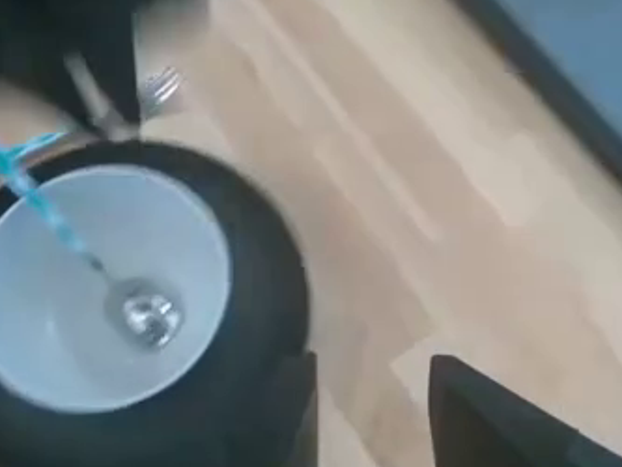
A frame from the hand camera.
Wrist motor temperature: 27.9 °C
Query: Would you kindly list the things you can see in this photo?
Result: I can see a white bowl, a spoon with a blue handle, a fork, a dark round plate or mat, a wooden surface, and dark gripper parts at the edges.
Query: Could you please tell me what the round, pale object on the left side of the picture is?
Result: It is a white bowl.
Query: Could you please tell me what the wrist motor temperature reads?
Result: The wrist motor temperature reads 27.9 °C.
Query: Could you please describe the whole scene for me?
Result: The slightly blurry view looks down on a light wooden surface with a dark round item at the left. Various tableware is gathered on that side, while the middle of the surface is mostly clear. Dark gripper parts reach in from the bottom edge, and a blue-grey area with a dark border fills the top right corner.
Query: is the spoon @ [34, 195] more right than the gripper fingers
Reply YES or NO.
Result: NO
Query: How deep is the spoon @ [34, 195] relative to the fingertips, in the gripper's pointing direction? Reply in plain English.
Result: Counting only the direction the gripper points, the spoon @ [34, 195] is ahead of the jaw tips by 26.9 centimetres.
